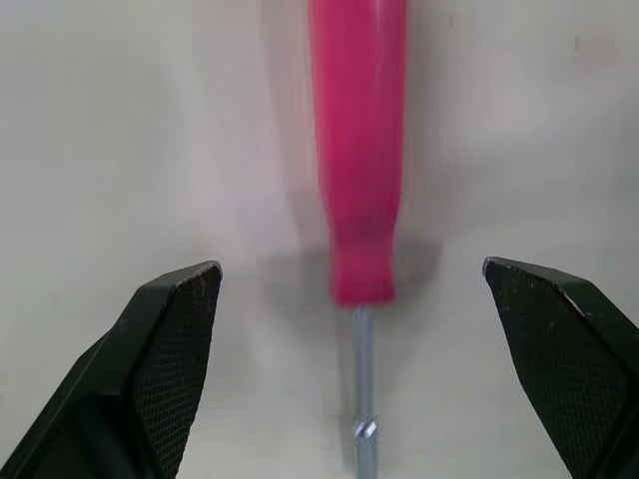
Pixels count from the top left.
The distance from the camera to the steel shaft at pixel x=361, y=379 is 12.4 cm.
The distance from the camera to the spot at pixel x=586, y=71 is 9.5 cm.
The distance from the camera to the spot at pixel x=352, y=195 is 9.1 cm.
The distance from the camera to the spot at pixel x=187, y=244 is 10.8 cm.
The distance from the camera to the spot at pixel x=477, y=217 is 10.7 cm.
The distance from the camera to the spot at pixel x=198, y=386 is 8.2 cm.
